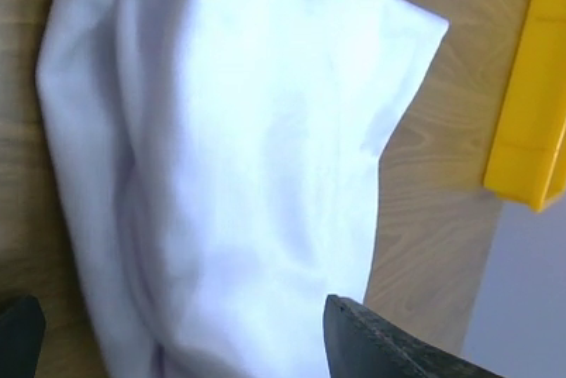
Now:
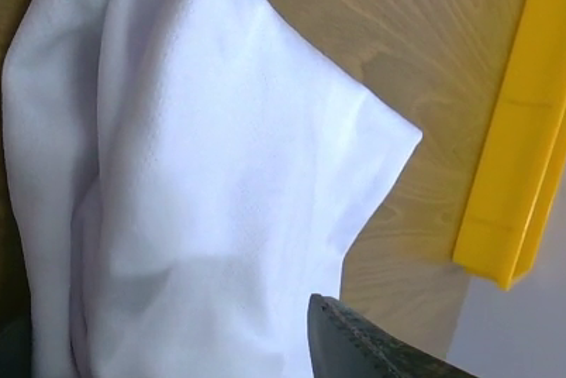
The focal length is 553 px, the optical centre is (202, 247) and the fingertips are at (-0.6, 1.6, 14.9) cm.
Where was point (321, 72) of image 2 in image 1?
out of view
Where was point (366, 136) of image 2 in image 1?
[390, 40]
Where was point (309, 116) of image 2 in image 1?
[327, 44]
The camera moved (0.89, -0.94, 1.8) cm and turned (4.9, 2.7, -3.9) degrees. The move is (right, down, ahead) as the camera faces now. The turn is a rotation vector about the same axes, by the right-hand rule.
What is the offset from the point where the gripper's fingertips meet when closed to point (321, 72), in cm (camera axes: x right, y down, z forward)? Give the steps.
Match in image 1: out of view, so can't triangulate
Estimated depth ≈ 19.3 cm
Right of the camera = (x - centre x) · depth / focal length = (321 - 202) · 19.3 / 553 = 4.2 cm
Down from the camera = (y - centre y) · depth / focal length = (72 - 247) · 19.3 / 553 = -6.1 cm
Offset = (right, down, depth) - fingertips = (4.2, -6.1, 19.3) - (-0.6, 1.6, 14.9) = (4.8, -7.7, 4.4) cm
If I closed now, would that point be between the fingertips? no
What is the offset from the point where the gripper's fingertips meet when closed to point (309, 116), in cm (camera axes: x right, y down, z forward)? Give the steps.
Match in image 1: (327, 44)
Lens distortion: too large to triangulate
Estimated depth ≈ 19.3 cm
Right of the camera = (x - centre x) · depth / focal length = (309 - 202) · 19.3 / 553 = 3.7 cm
Down from the camera = (y - centre y) · depth / focal length = (116 - 247) · 19.3 / 553 = -4.6 cm
Offset = (right, down, depth) - fingertips = (3.7, -4.6, 19.3) - (-0.6, 1.6, 14.9) = (4.3, -6.2, 4.4) cm
If I closed now, would that point be between the fingertips? no
